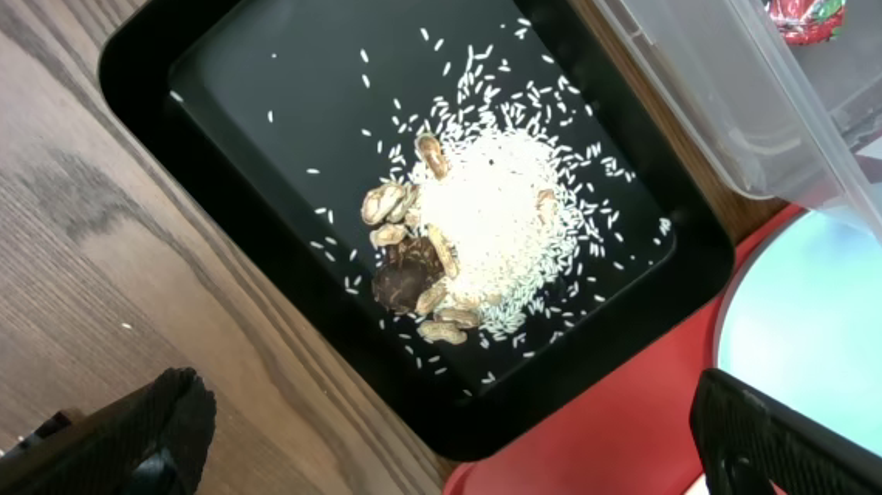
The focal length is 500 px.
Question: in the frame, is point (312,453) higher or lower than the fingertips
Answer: Point (312,453) is lower in the frame.

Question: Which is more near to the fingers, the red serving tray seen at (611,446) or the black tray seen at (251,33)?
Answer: That would be the black tray.

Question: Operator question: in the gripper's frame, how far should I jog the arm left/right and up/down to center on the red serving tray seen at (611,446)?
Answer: You'd move 3.9 inches right and 7.6 inches down.

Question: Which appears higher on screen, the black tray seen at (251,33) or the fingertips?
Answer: The black tray seen at (251,33) is higher in the 2D image.

